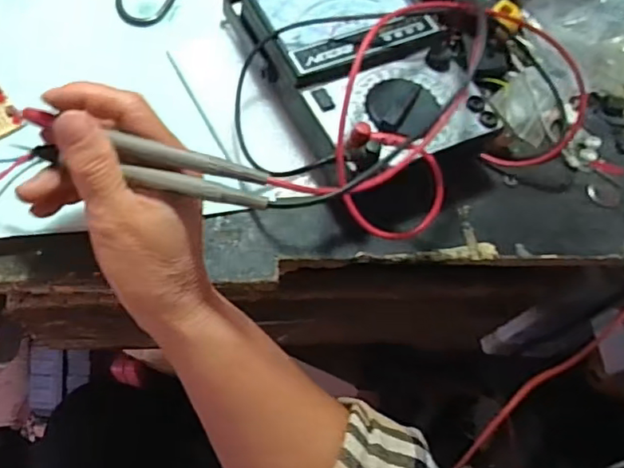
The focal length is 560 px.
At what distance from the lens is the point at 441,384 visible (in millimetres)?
835

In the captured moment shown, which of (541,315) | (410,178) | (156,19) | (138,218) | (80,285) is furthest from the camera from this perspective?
(541,315)

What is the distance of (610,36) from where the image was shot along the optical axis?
45.9 centimetres

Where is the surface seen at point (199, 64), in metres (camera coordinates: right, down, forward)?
(-0.084, -0.128, 0.400)

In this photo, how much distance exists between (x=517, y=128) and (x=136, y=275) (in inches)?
11.49

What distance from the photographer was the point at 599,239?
407mm

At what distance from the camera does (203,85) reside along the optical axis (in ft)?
1.280

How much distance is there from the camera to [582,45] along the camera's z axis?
1.497 ft

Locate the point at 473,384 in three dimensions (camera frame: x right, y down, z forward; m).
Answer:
(0.194, 0.185, 0.795)

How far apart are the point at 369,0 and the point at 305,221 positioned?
6.46 inches

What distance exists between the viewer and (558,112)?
431 mm

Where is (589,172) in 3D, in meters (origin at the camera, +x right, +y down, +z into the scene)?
(0.181, -0.045, 0.421)

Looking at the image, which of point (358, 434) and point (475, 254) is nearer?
point (358, 434)

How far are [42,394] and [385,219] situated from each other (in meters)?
0.639

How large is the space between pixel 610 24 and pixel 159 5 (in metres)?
0.342

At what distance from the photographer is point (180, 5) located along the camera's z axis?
0.416 metres

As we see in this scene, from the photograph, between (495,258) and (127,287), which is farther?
(495,258)

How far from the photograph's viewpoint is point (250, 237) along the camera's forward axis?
13.91 inches

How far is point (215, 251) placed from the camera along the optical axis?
34.3 centimetres

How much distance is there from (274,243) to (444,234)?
10.9 centimetres

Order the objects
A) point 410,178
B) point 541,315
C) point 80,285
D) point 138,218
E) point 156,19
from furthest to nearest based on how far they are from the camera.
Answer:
point 541,315
point 156,19
point 410,178
point 80,285
point 138,218

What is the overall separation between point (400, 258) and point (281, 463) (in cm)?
13.9

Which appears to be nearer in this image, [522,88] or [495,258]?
[495,258]
